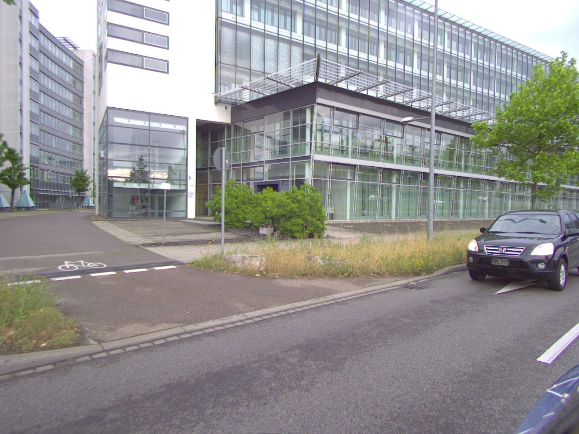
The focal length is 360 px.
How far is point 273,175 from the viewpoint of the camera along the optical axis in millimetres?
28756

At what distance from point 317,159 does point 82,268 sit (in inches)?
731

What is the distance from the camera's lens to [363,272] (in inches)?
344

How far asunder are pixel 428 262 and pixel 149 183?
2201 cm

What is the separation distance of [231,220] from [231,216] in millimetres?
215

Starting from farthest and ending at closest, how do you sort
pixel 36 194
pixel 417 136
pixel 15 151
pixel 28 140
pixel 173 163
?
pixel 36 194, pixel 28 140, pixel 15 151, pixel 417 136, pixel 173 163

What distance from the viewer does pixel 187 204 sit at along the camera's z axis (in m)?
27.3

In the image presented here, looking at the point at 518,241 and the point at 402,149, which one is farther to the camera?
the point at 402,149

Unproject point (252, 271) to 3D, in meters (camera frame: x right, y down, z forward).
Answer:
(-0.86, 1.20, 8.28)

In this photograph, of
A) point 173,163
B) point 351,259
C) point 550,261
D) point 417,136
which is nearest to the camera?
point 550,261

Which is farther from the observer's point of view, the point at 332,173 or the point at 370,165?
the point at 370,165

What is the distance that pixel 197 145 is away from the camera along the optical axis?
33.2 m

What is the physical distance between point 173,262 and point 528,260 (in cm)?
790

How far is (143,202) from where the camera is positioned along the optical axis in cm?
2792

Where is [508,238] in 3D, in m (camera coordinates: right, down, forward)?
(4.60, 0.43, 7.86)

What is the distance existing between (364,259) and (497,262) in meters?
2.83

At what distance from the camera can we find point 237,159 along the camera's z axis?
1300 inches

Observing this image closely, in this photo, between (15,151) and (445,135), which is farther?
(15,151)

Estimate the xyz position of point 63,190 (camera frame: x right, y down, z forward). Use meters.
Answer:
(-46.87, -5.34, 71.86)

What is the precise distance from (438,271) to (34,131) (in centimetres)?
6845

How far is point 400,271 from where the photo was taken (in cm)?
916

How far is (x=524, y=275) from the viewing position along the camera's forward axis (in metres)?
7.91

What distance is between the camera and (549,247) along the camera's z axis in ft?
25.2
